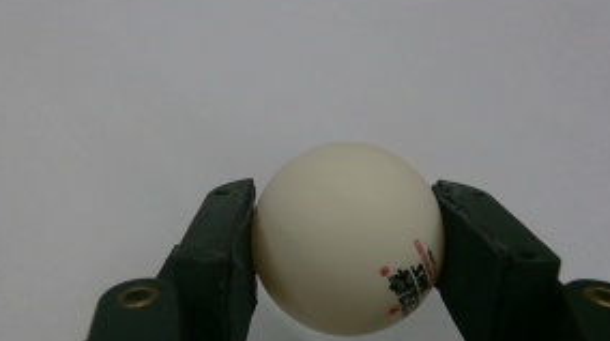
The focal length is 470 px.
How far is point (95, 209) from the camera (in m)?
0.159
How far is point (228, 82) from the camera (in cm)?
19.3
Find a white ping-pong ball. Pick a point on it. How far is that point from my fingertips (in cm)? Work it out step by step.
Where the fingertips would meet: at (343, 217), depth ~ 11.2 cm
White ping-pong ball: at (346, 234), depth ~ 7.9 cm
Ahead = object depth - fingertip depth = 7.9 - 11.2 = -3.3 cm
Right of the fingertips ~ -0.2 cm
Down from the fingertips ~ 0.1 cm
Distance = sqrt(ahead**2 + right**2 + down**2) = sqrt((-3.3)**2 + (-0.2)**2 + 0.1**2) = 3.3 cm
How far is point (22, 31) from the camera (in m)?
0.195
